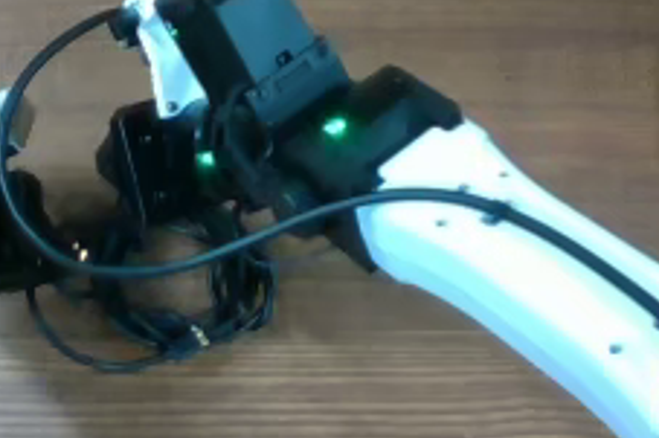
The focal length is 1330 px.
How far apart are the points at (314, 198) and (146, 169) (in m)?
0.158
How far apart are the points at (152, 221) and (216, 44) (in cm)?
12.9
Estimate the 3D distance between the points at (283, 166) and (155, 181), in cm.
13.5
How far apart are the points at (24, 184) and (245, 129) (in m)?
0.175
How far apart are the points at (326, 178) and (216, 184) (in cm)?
14.3
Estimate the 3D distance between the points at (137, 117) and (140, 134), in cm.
1.0
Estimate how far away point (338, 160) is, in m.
0.574
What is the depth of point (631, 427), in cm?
47.3
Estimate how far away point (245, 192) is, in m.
0.697
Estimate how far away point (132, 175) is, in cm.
72.0
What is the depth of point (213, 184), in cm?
70.8
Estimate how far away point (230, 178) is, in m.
0.700
